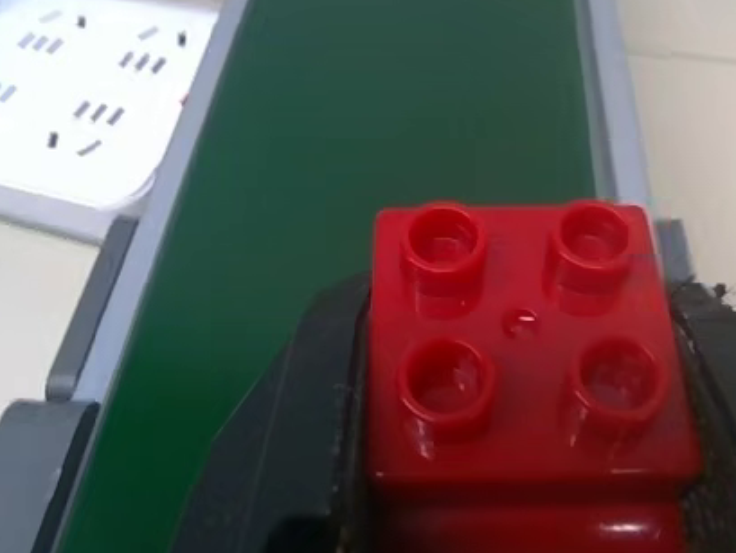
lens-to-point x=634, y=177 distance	131 mm
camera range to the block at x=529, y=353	76 mm
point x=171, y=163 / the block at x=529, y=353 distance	101 mm
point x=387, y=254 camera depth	90 mm
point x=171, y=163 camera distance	152 mm
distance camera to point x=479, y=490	71 mm
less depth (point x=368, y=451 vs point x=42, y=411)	Point x=368, y=451
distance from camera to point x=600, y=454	69 mm
